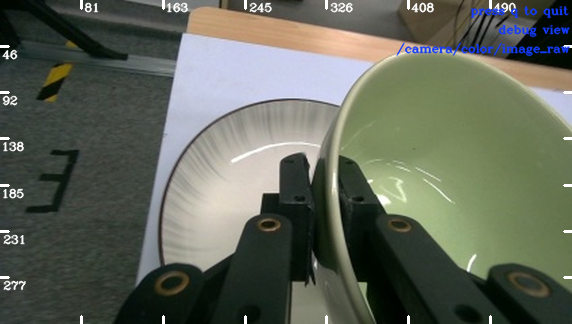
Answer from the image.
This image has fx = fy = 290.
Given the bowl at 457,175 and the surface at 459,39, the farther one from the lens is the surface at 459,39.
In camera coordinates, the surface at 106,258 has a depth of 708 millimeters.
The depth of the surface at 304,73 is 284 millimeters.
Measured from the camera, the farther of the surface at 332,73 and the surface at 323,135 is the surface at 332,73.
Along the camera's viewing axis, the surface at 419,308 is 49 millimeters out.
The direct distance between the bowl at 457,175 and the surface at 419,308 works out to 110 millimeters.
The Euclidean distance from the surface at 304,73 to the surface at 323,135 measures 95 millimeters.
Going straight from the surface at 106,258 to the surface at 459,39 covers 1776 millimeters.
